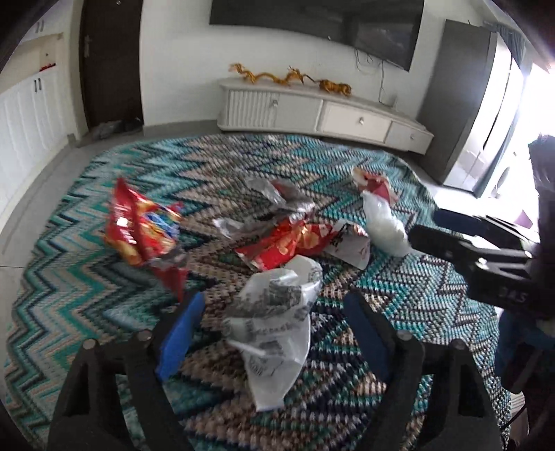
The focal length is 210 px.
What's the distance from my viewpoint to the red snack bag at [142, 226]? 4.8 inches
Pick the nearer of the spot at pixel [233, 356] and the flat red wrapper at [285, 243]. the spot at pixel [233, 356]
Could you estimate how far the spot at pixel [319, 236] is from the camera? 6.4 inches
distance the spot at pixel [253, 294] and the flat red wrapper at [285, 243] 2.1 inches
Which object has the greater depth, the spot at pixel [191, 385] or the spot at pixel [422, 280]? the spot at pixel [422, 280]
